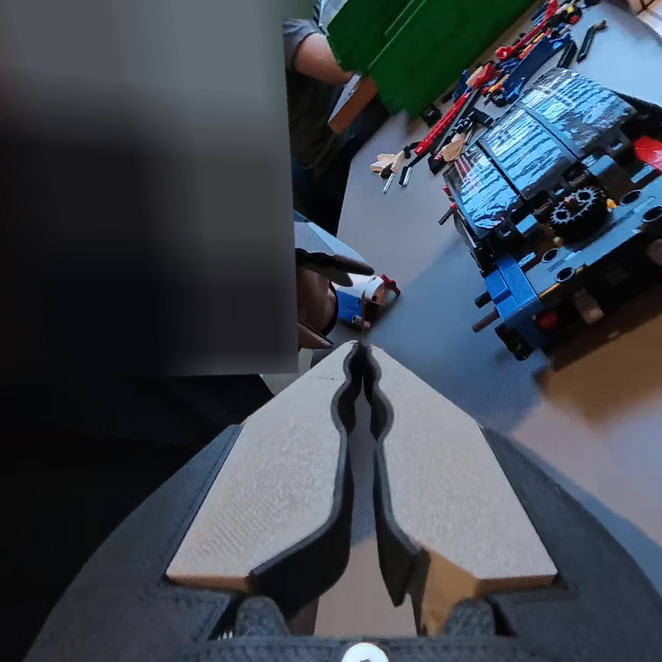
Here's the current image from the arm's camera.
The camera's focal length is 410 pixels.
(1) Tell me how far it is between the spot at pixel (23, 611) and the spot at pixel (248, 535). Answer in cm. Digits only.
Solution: 19.4
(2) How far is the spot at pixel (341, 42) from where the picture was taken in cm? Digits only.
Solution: 85.5
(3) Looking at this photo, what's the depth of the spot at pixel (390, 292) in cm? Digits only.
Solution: 38.4
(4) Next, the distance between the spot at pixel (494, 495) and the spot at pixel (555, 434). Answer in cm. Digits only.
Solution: 11.5
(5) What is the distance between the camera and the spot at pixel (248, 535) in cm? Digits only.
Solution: 6.7
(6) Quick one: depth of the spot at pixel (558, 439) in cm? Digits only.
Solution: 16.2
